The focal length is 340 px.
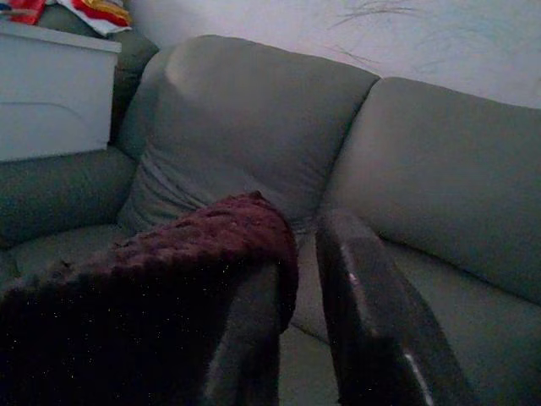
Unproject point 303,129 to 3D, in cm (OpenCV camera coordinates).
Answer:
(7.4, -14.9, 72.3)

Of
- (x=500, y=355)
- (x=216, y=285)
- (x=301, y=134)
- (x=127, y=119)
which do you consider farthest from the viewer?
(x=127, y=119)

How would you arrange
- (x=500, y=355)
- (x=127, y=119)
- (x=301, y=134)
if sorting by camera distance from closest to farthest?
1. (x=500, y=355)
2. (x=301, y=134)
3. (x=127, y=119)

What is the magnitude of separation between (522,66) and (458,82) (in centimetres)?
12.6

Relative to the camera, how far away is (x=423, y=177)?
2.142 ft

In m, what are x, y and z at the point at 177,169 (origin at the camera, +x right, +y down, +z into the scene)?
(-0.209, -0.070, 0.784)

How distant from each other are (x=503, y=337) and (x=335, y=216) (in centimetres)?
63.1

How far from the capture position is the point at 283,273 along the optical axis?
3.02 inches

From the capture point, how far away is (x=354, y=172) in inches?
28.44

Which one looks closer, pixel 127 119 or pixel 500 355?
pixel 500 355

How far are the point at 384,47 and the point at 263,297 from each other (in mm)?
971

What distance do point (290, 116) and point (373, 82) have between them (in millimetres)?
205

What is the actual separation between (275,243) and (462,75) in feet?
3.044

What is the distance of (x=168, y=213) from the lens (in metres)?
0.782

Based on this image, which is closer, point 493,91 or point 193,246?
point 193,246

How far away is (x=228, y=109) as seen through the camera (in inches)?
29.39

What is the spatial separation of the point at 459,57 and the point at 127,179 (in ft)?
2.900

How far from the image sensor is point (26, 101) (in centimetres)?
74.2

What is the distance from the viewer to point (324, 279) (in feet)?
0.277

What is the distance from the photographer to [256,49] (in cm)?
78.8

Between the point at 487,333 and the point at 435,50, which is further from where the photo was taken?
the point at 435,50

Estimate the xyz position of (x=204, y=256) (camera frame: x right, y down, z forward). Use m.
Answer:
(-0.013, 0.012, 0.070)

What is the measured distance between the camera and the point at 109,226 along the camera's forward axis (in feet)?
2.857
